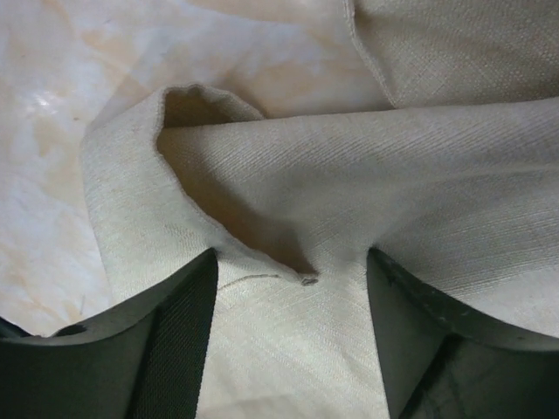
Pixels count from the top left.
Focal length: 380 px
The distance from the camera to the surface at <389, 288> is 11.2 cm.
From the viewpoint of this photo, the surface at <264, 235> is 14.1 cm away.
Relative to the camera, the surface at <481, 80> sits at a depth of 10.7 cm.
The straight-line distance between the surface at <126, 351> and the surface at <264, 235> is 7.8 cm.
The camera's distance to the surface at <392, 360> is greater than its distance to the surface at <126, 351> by 4.0 cm.
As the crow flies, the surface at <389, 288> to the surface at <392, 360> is 2.1 cm.
